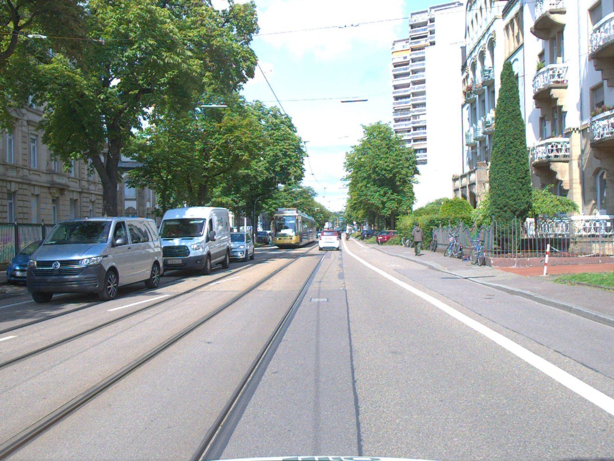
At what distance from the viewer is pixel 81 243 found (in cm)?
1460

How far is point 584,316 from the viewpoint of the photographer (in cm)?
1118

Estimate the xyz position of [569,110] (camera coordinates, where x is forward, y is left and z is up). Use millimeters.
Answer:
(30476, -12829, 5587)

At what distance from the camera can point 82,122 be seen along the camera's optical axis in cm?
2593

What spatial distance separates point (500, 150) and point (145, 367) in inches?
777

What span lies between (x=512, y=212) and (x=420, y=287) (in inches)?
364

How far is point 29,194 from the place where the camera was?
1592 inches

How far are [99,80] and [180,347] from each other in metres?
20.6

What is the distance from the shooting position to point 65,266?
13999 mm

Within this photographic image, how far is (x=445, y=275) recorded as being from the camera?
20.2 meters

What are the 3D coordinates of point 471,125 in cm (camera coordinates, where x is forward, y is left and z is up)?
(5231, -1380, 840)

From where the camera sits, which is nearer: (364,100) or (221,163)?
(364,100)

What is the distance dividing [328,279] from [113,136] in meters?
12.9

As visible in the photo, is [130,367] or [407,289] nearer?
[130,367]

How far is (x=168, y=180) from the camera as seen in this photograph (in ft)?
121

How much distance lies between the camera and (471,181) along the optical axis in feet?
147

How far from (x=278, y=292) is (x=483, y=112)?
125 ft

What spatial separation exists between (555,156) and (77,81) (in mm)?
22263

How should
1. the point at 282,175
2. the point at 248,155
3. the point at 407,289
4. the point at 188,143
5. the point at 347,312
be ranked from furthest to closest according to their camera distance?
the point at 282,175 → the point at 248,155 → the point at 188,143 → the point at 407,289 → the point at 347,312

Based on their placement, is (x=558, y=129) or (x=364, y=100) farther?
(x=364, y=100)

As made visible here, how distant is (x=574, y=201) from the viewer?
2506 centimetres

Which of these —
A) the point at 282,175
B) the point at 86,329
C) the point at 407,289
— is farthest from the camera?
the point at 282,175

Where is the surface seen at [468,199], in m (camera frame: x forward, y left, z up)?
(46.32, -12.05, 2.23)
